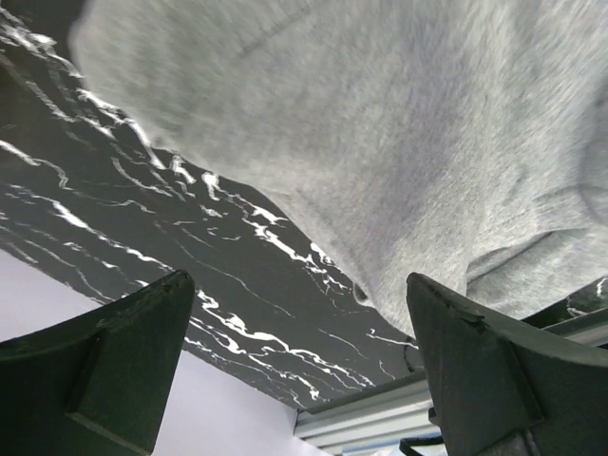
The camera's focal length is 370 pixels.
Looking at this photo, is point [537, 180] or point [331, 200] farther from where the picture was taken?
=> Point [331, 200].
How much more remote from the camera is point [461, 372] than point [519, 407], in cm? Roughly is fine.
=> 3 centimeters.
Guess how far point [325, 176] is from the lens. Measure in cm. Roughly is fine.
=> 17 centimeters.
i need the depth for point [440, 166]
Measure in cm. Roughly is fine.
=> 14 centimeters.
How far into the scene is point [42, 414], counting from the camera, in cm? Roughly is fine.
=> 6 centimeters.
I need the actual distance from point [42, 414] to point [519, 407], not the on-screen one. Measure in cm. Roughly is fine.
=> 9 centimeters.
